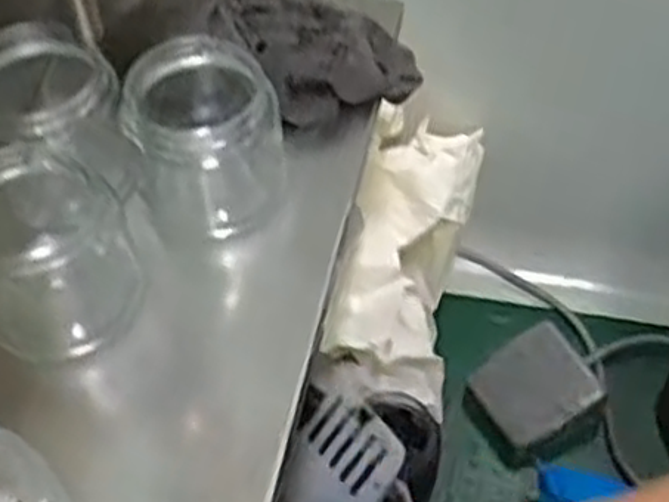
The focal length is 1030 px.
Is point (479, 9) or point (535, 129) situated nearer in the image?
point (479, 9)

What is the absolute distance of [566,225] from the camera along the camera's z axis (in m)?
0.77

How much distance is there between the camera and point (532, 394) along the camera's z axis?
0.74 m

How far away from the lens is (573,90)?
26.23 inches

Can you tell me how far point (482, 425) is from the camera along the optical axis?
0.74 m

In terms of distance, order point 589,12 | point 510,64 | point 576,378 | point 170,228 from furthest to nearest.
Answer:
point 576,378
point 510,64
point 589,12
point 170,228

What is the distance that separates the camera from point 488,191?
763 mm

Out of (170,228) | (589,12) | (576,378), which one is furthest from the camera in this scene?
(576,378)

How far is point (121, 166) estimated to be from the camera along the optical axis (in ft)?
1.49

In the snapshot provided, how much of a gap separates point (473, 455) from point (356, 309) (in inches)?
5.51

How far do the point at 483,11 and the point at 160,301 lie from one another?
28.7cm

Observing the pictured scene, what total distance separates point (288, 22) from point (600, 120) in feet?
0.90

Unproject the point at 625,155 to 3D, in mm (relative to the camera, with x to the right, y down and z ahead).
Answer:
(201, -66, 702)

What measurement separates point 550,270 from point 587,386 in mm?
106

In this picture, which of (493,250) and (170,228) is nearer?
(170,228)

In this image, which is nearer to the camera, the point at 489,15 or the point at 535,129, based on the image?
the point at 489,15

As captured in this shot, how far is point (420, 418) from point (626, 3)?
31.0cm

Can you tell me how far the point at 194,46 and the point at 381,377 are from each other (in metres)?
0.32

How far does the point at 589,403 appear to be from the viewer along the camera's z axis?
0.73m

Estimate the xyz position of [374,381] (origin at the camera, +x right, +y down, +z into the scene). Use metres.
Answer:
(0.028, 0.090, 0.705)

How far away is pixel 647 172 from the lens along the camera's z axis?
0.71 metres

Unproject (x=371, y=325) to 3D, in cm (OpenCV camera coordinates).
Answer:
(2.6, 5.2, 71.0)

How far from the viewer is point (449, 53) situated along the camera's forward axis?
0.68 metres
